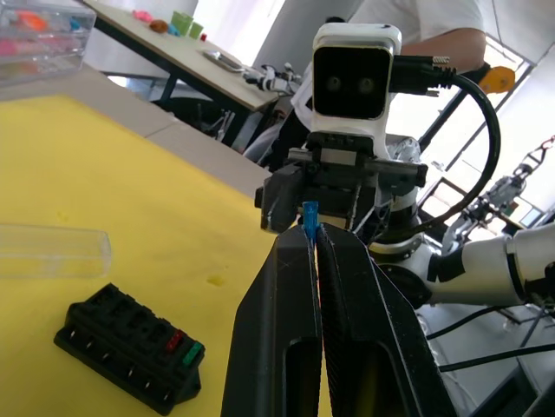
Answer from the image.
Q1. How far into the scene is the black slotted fuse box, counting from the camera, in cm? Use a full sentence.
A1. Along the camera's viewing axis, the black slotted fuse box is 21.6 cm out.

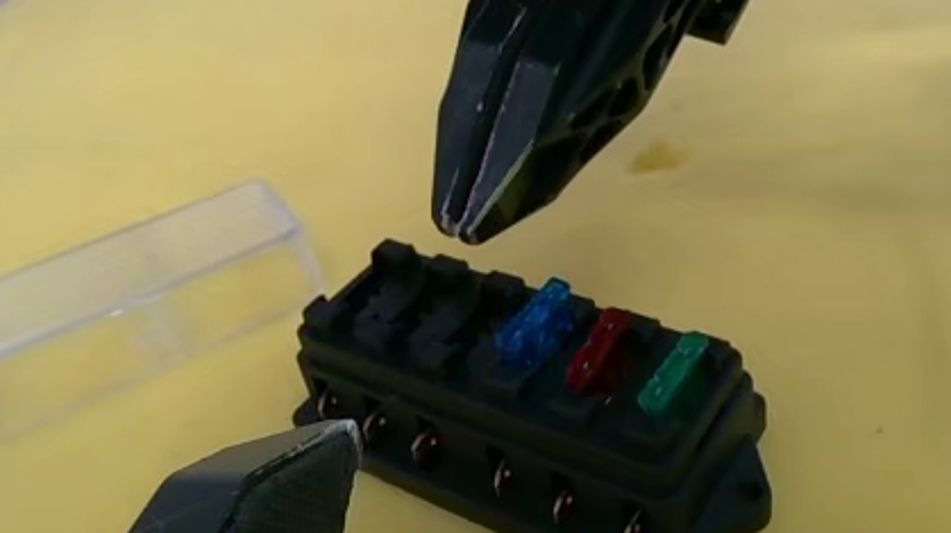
Q2. How far into the scene is the fuse box, counting from the camera, in cm? Use a full sentence.
A2. Along the camera's viewing axis, the fuse box is 15.6 cm out.

